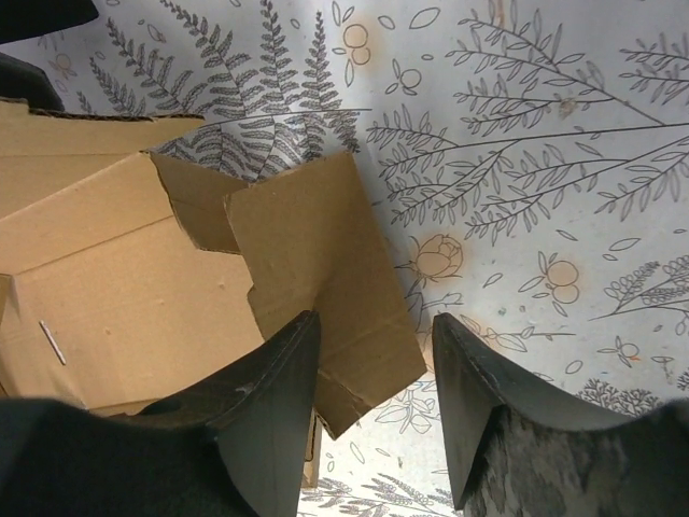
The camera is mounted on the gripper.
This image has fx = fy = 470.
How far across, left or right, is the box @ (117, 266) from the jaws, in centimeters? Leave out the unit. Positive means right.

-13.0

